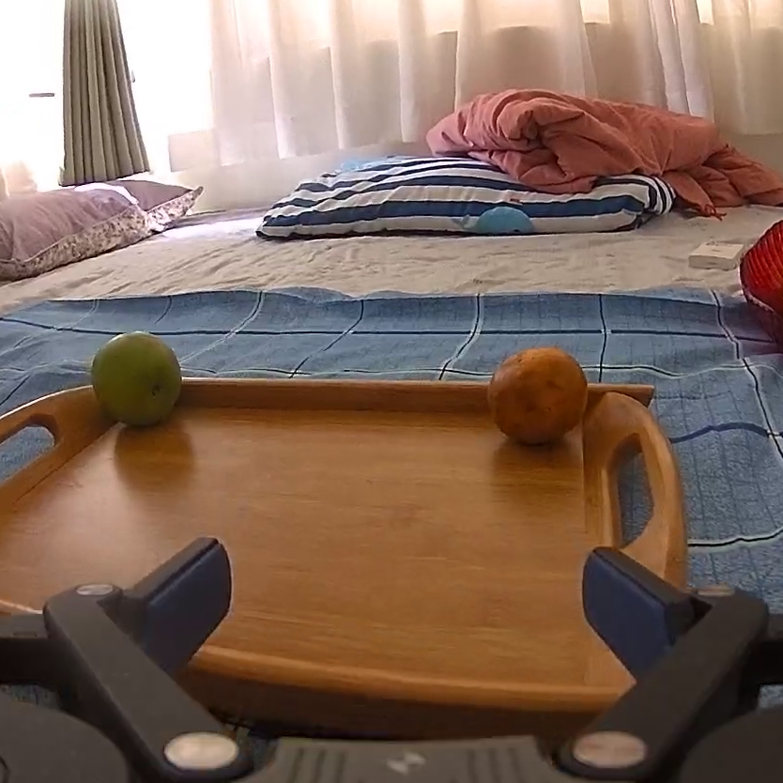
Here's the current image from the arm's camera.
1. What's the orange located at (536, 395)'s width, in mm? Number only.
52
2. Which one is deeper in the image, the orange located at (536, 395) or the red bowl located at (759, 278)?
red bowl
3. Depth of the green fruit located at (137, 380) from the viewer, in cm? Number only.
40.4
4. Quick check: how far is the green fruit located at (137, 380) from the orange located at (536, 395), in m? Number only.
0.236
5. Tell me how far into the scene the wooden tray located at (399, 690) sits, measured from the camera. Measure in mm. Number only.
185
